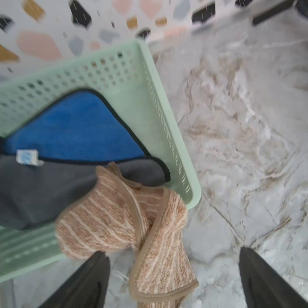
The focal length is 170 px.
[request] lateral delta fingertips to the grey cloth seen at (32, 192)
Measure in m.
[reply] 0.224 m left.
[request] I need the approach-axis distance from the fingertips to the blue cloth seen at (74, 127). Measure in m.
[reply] 0.231 m.
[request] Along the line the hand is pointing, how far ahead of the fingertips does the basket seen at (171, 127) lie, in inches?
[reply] 6.0 in.
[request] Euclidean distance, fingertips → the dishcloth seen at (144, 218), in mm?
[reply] 95 mm.
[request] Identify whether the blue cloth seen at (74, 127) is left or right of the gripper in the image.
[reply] Left.
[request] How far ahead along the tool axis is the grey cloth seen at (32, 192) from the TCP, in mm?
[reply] 158 mm.
